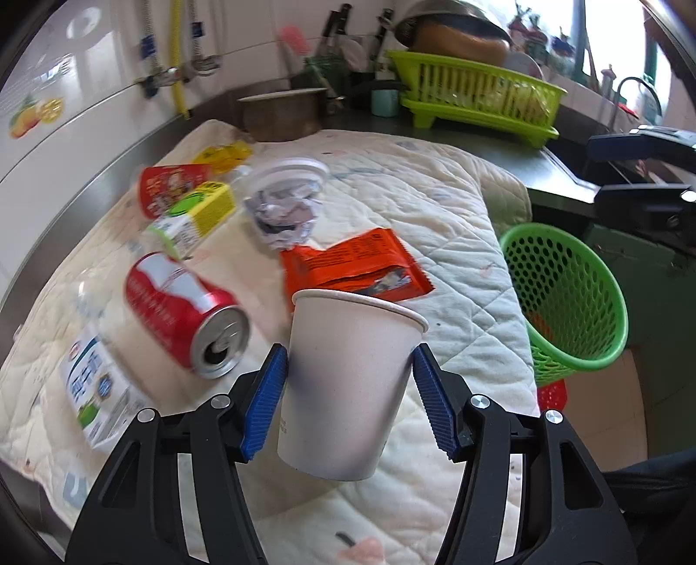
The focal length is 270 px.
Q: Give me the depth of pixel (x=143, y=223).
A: 30.9 cm.
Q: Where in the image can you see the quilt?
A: (x=413, y=183)
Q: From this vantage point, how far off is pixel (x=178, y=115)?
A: 37.4 cm.
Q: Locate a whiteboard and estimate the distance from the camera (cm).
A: Whiteboard not found.
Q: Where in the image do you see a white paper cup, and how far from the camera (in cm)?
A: (x=348, y=383), 10.2 cm
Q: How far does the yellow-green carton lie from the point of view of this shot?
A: 24.3 cm.
